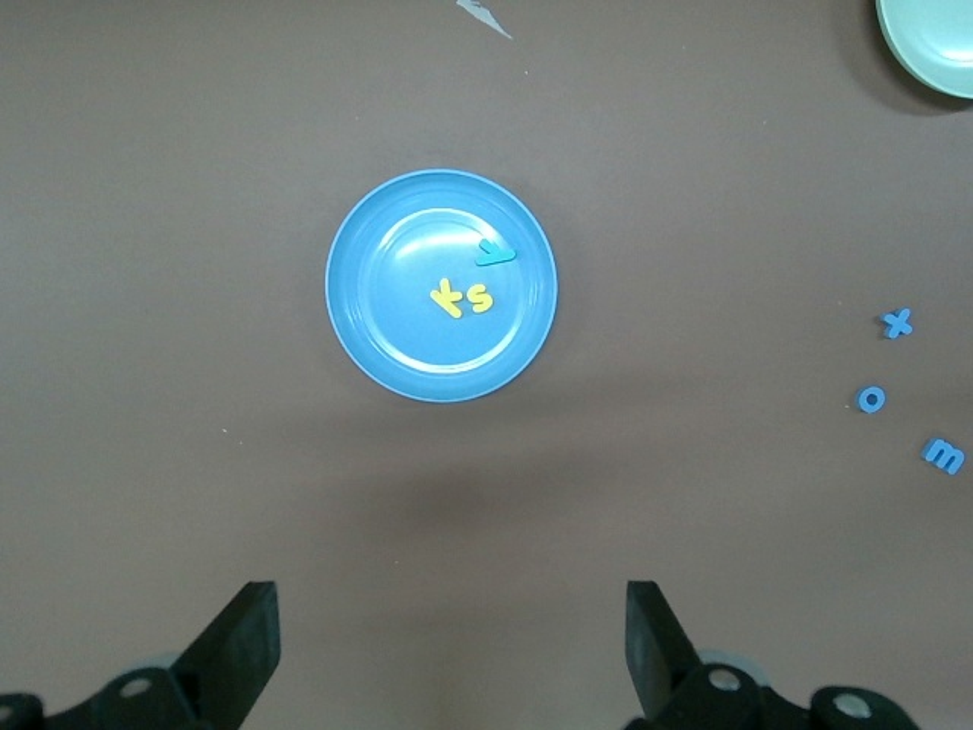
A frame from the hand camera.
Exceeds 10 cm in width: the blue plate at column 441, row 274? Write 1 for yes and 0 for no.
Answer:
1
